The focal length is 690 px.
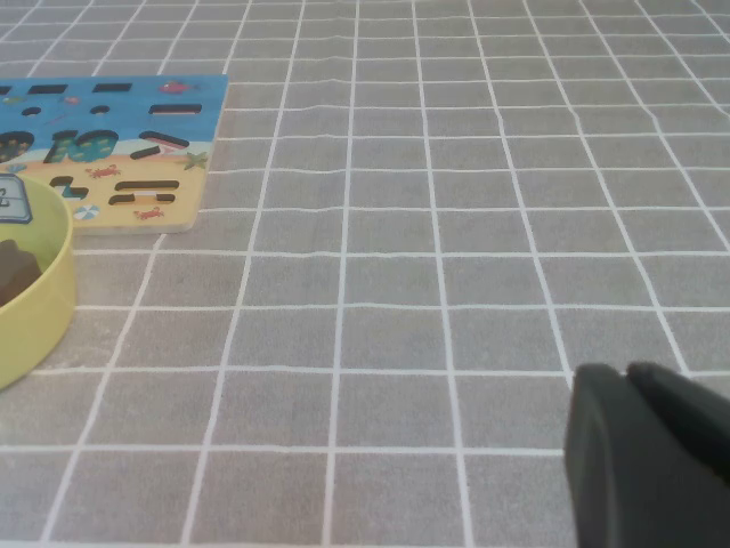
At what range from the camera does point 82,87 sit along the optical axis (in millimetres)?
489

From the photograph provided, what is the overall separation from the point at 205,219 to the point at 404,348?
0.470 feet

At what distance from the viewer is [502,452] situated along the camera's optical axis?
260mm

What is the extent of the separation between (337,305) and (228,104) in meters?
0.220

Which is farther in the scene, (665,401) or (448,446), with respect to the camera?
(448,446)

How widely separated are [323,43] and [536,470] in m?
0.407

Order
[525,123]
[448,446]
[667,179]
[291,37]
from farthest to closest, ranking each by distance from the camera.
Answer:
[291,37]
[525,123]
[667,179]
[448,446]

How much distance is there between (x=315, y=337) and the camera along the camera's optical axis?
307mm

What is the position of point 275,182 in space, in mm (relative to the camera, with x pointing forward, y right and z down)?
(404, -47, -59)

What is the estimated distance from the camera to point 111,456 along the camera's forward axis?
0.264 meters

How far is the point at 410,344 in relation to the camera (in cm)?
30.2

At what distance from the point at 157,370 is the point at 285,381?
56 mm

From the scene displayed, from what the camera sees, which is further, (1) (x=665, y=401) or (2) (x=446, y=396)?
(2) (x=446, y=396)

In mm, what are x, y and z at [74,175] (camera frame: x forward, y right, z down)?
(404, -163, -62)

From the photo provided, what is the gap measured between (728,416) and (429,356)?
0.674ft

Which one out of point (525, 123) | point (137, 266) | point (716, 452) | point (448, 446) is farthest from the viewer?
point (525, 123)

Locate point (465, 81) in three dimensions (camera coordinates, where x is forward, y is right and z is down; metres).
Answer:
(0.494, 0.079, -0.143)

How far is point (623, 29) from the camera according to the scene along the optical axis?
55.8cm

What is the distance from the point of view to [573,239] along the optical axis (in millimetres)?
355

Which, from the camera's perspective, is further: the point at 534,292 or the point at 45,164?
the point at 45,164

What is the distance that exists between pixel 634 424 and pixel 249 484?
0.611ft

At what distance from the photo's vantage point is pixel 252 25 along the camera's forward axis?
1.915 ft

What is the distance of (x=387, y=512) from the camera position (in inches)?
9.56
